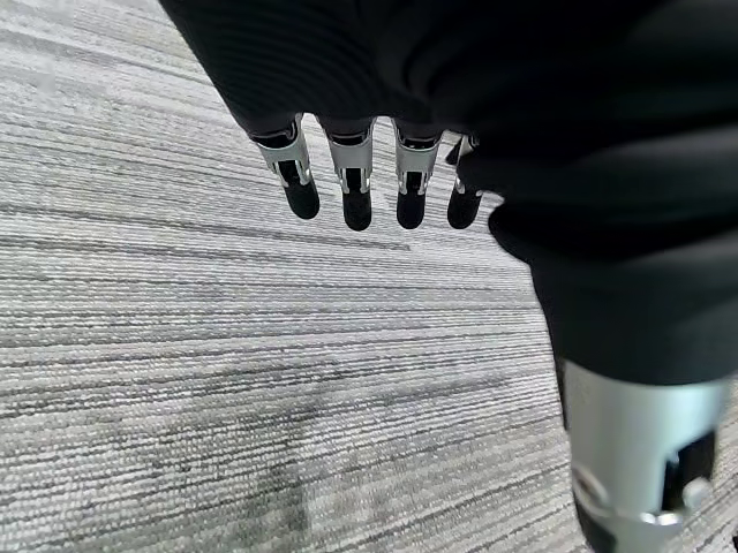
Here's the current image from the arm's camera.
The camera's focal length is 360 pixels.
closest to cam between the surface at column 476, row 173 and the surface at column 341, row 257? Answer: The surface at column 476, row 173
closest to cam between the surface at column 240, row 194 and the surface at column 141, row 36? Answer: The surface at column 240, row 194
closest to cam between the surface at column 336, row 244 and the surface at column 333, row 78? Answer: The surface at column 333, row 78
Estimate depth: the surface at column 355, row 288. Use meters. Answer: 0.313 meters
